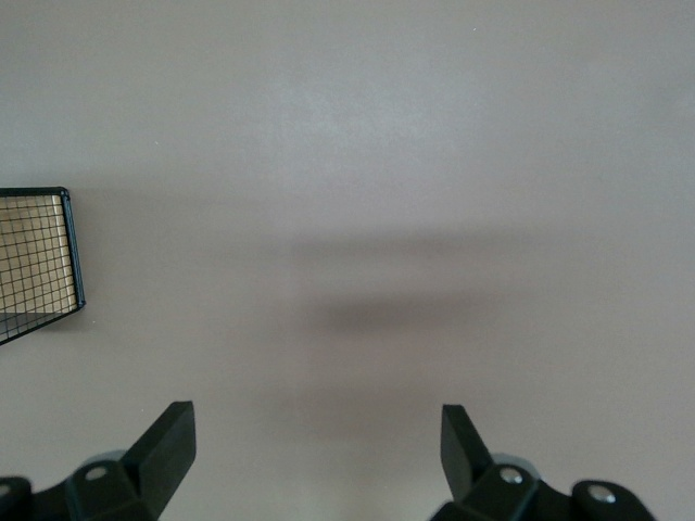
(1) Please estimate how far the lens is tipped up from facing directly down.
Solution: 12°
